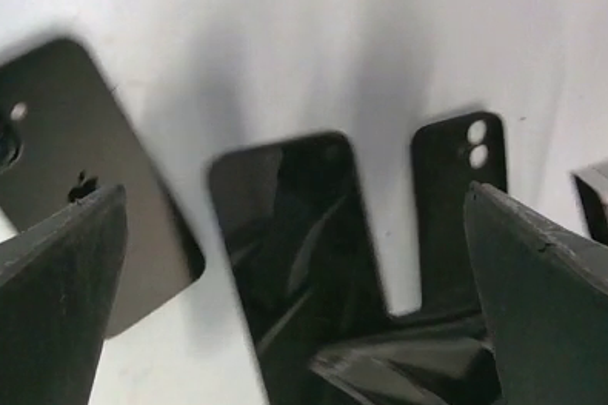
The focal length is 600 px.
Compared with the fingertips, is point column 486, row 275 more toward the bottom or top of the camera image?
bottom
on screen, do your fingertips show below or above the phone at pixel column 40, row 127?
below
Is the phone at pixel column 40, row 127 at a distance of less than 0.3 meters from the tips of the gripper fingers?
yep
